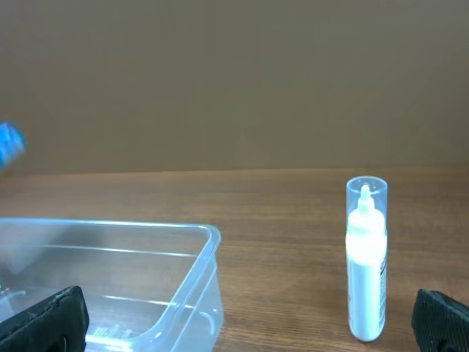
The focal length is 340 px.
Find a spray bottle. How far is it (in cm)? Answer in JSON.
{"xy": [365, 187], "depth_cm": 24.9}
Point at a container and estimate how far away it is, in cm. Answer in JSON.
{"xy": [142, 266], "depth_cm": 34.4}
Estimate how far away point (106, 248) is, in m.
0.345
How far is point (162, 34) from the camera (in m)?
0.594
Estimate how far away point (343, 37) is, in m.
0.529
